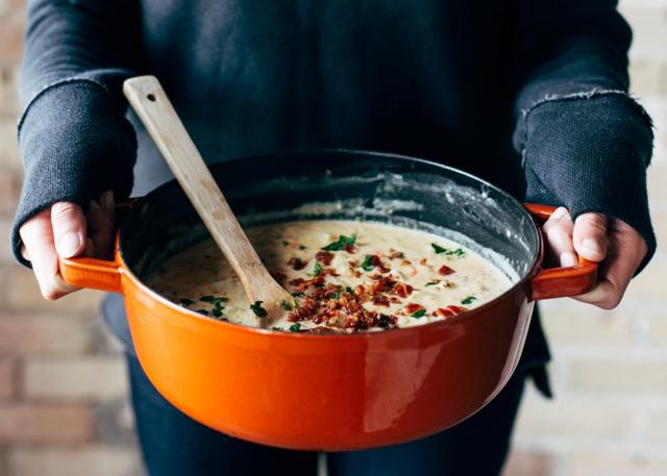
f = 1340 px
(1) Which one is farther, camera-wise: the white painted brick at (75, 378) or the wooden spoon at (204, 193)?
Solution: The white painted brick.
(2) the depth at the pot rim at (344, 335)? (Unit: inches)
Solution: 29.1 inches.
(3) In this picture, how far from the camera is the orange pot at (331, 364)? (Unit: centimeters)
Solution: 74.7 centimeters.
